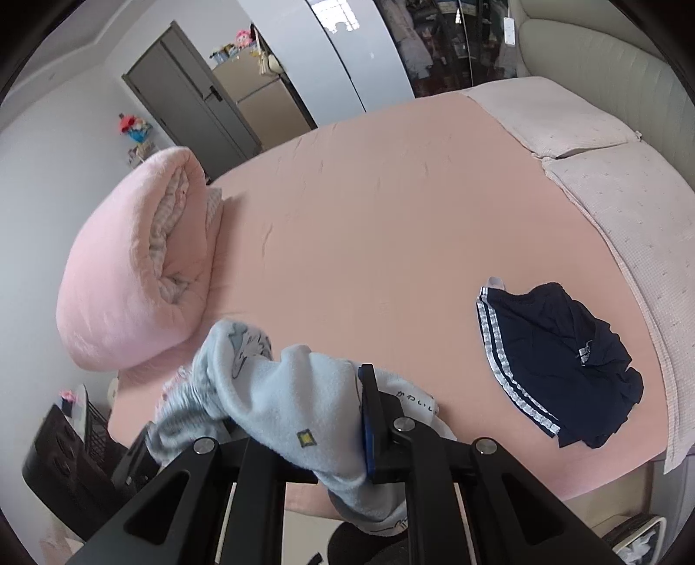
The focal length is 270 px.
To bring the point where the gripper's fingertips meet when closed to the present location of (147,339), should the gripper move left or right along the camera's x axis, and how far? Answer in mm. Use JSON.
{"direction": "left", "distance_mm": 476}

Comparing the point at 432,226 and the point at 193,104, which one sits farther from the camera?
the point at 193,104

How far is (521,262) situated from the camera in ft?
1.290

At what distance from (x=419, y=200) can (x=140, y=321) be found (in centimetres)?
68.2

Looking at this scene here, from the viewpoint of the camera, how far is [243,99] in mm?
1520

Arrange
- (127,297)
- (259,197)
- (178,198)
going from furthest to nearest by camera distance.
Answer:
(259,197)
(178,198)
(127,297)

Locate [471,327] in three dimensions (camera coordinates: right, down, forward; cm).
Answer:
(18.9, 4.1, 37.7)

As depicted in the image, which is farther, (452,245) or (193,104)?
(193,104)

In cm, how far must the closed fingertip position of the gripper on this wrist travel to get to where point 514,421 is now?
28.8

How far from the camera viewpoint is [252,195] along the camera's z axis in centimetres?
95.0

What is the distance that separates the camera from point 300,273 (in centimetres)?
59.2

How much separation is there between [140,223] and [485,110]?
1117mm

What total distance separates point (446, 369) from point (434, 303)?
0.114 meters

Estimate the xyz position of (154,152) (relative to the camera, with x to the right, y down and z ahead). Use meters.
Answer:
(-1.872, -1.437, 1.818)

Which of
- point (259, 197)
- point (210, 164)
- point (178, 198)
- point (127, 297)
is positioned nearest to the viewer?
point (127, 297)

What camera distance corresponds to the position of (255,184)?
1005 mm

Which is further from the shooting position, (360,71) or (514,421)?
(360,71)

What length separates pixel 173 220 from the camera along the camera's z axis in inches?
25.54

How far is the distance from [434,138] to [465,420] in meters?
0.771

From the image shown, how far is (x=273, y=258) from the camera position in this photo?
2.179 ft

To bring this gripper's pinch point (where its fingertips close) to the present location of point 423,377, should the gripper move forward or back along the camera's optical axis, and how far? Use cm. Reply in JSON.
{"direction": "forward", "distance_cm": 23.9}

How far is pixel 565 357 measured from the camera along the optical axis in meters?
0.275

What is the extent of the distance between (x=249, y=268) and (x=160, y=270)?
0.810ft

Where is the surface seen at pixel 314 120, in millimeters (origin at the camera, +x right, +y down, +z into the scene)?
(-243, -1333, 1673)

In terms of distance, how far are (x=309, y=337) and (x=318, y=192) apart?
1.538ft

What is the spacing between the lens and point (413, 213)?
21.86 inches

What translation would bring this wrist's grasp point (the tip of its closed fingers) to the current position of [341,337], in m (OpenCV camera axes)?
(-0.011, 0.028, 0.334)
